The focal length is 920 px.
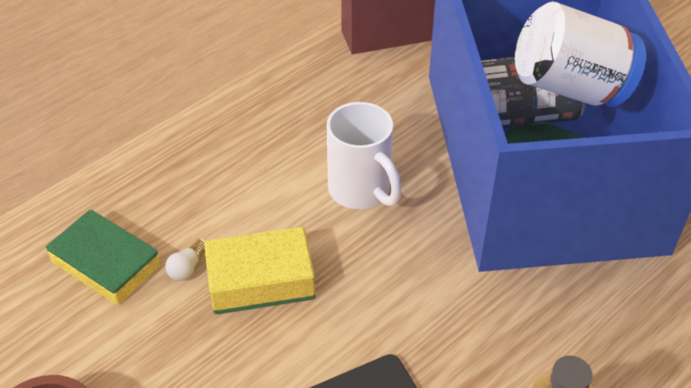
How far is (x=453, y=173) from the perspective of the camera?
101.6 centimetres

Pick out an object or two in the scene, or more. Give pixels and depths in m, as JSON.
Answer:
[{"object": "bulb", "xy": [185, 261], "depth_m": 0.901}, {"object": "mug", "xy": [361, 164], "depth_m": 0.930}, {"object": "sponge", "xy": [103, 256], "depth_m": 0.906}, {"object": "jar", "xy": [579, 55], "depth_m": 0.859}]

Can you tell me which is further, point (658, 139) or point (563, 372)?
point (658, 139)

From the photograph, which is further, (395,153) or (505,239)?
(395,153)

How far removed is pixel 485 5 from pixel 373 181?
25.4 centimetres

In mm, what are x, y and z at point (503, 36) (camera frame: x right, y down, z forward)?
(184, -184, 1078)

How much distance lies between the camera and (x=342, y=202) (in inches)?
38.61

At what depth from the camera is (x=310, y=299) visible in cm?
90.0

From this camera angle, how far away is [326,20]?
2720mm

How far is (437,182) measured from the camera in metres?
1.007

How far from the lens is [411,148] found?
1042 mm

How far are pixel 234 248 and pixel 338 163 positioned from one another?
0.454 ft

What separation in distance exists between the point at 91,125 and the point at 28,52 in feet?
1.243

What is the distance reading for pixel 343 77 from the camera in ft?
3.692

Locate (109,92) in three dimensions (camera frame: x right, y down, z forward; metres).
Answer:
(-0.642, -0.275, 2.506)

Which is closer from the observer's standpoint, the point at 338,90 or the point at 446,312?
the point at 446,312

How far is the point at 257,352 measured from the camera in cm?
86.1

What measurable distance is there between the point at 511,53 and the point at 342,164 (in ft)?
0.957
